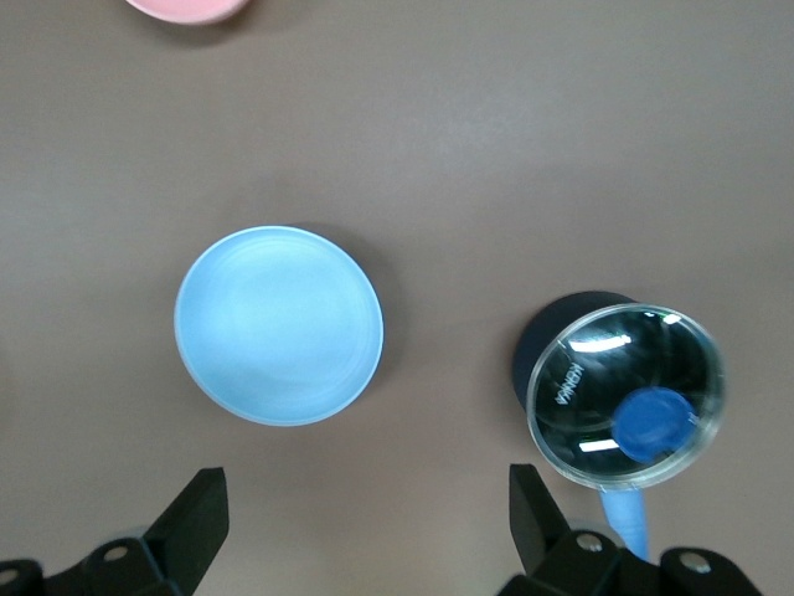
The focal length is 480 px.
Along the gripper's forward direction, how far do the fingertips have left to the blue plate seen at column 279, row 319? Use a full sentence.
Projected onto the approach axis, the distance from the fingertips to the blue plate seen at column 279, row 319 comes to 0.312 metres.

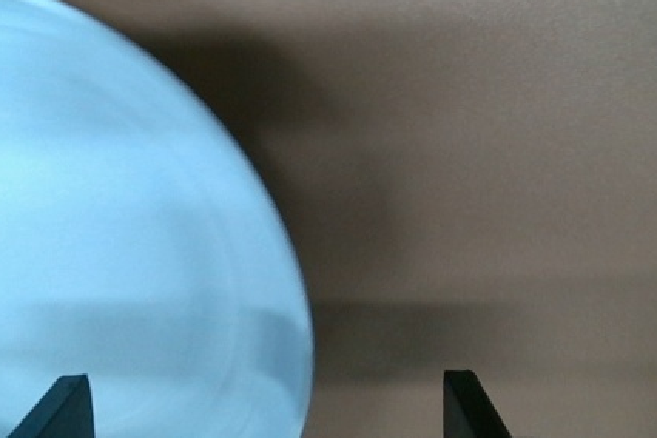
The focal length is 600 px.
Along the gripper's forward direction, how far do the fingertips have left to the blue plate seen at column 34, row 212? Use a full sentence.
Projected onto the approach axis, the distance from the fingertips to the blue plate seen at column 34, row 212 comes to 0.029 metres.

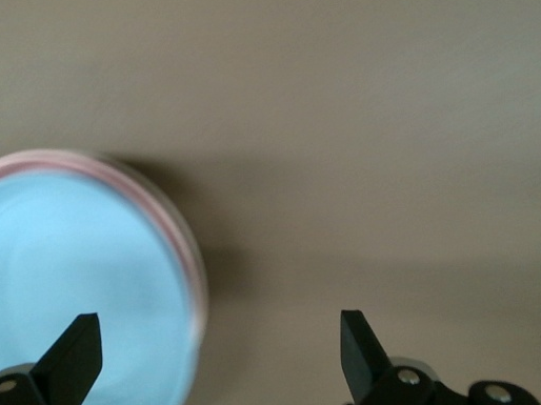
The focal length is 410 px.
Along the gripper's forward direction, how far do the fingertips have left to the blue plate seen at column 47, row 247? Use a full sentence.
Projected onto the approach axis, the distance from the fingertips to the blue plate seen at column 47, row 247 comes to 0.122 metres.

